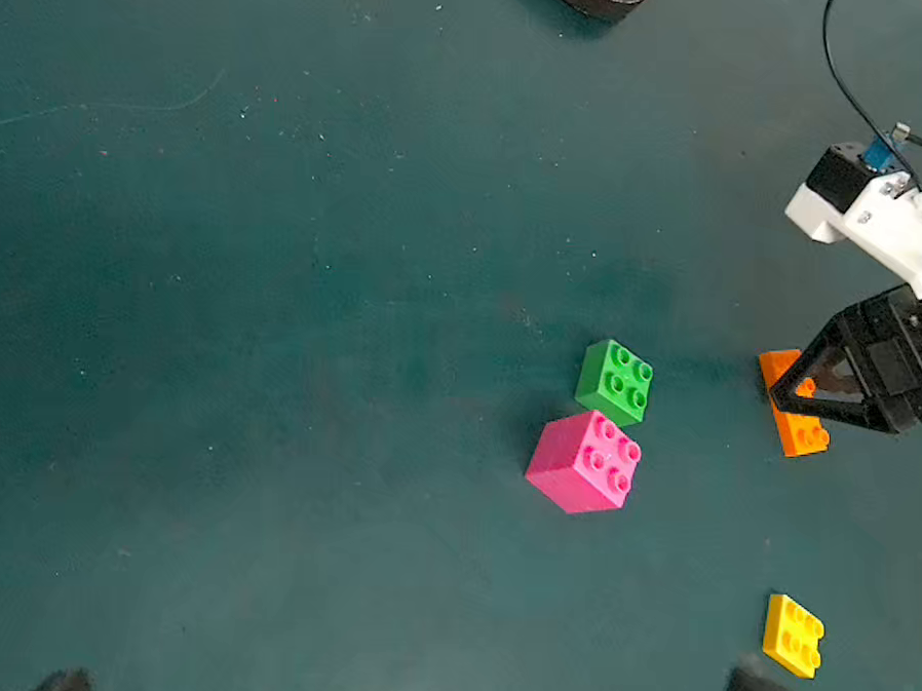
Compared with the left side of the image, does the right side show less or more of the green square brick located at 614,384?
more
If the green square brick located at 614,384 were pushed sideways toward the image's nearest edge, would it go right or left?
right
